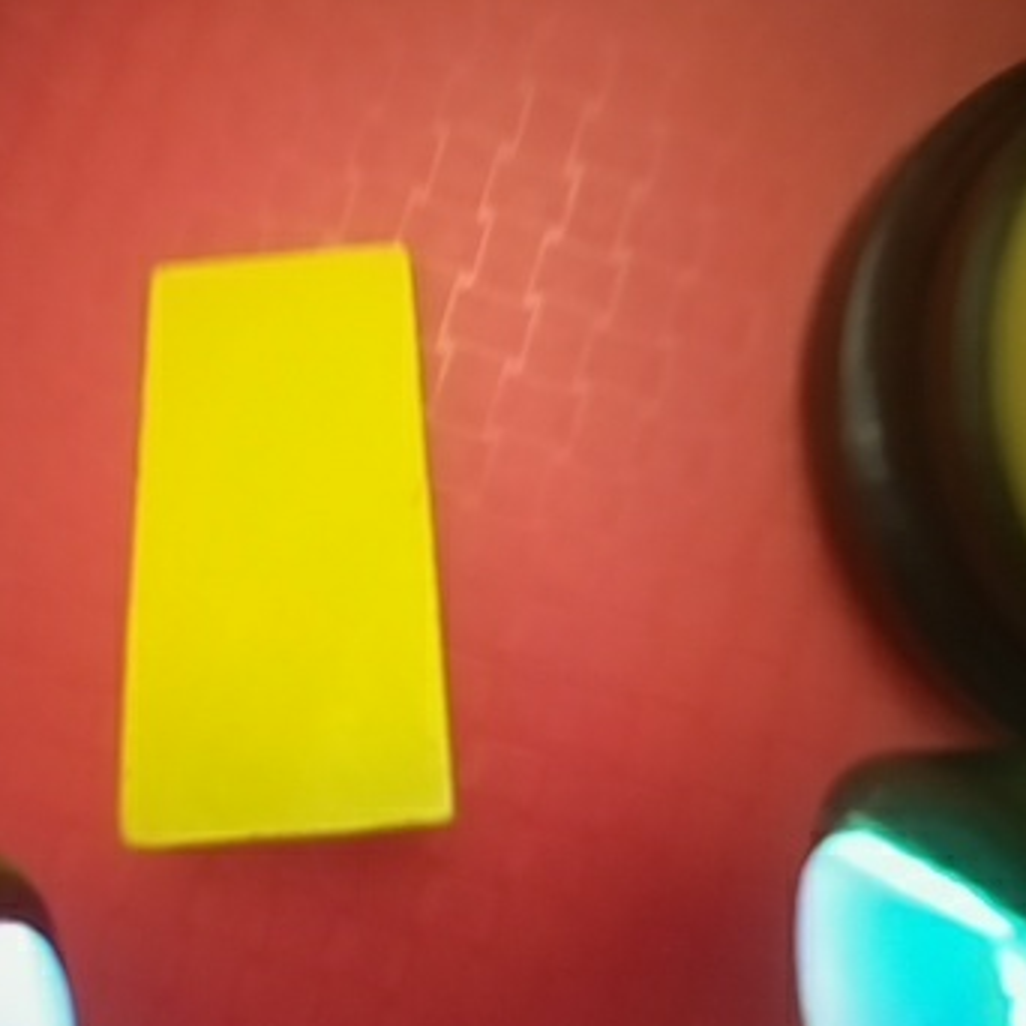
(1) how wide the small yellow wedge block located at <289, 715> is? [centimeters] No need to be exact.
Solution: 3 centimeters
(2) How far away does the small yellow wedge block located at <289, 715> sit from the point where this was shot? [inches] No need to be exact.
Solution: 4 inches
